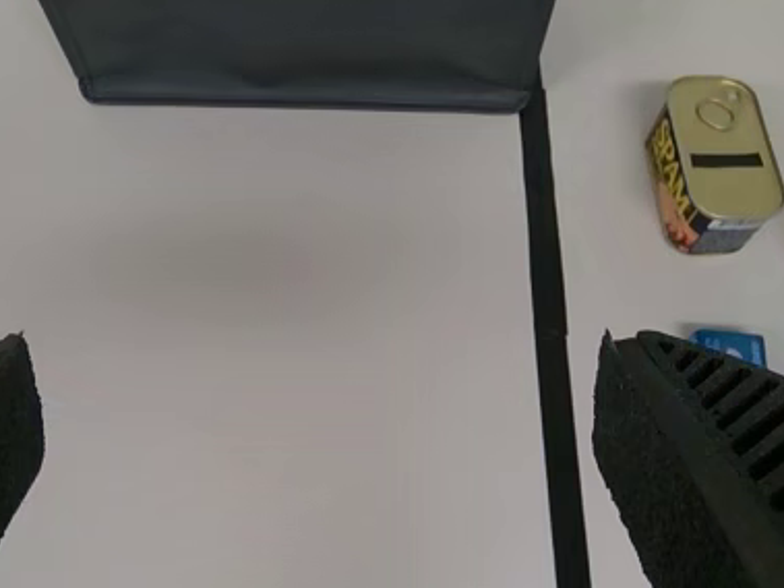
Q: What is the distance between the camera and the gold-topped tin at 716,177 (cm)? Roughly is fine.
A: 47 centimeters.
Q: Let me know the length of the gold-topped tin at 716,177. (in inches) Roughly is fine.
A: 4 inches.
